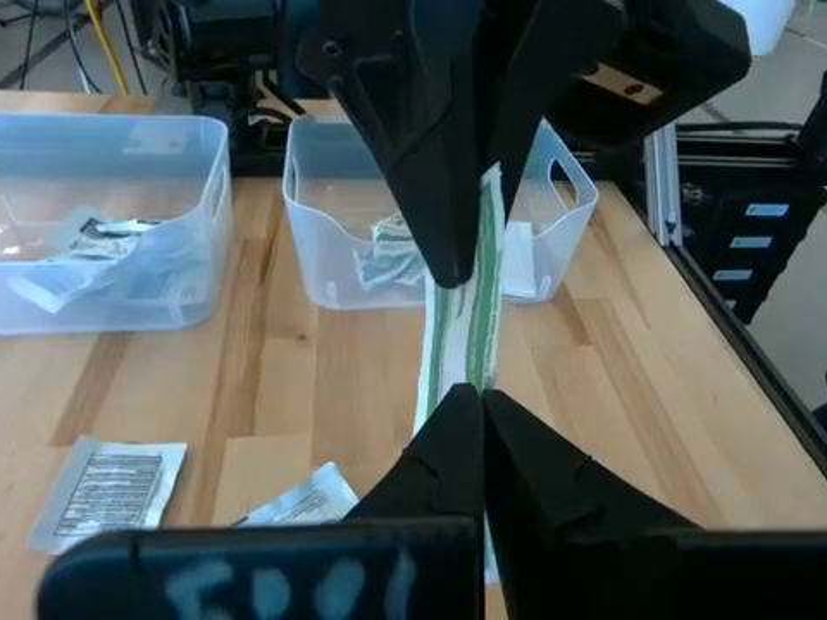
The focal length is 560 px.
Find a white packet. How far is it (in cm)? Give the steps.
Pixel: (114, 481)
Opposite edges: (48, 493), (167, 502)
Apparent span = √((167 − 48)² + (502 − 493)²) = 119 px
True span ≈ 5.5 cm
Distance from the camera = focal length × true span / apparent span = 560 × 5.5 / 119 = 25.9 cm
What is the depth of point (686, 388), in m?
0.34
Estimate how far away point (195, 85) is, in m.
0.45
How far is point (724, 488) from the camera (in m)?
0.29
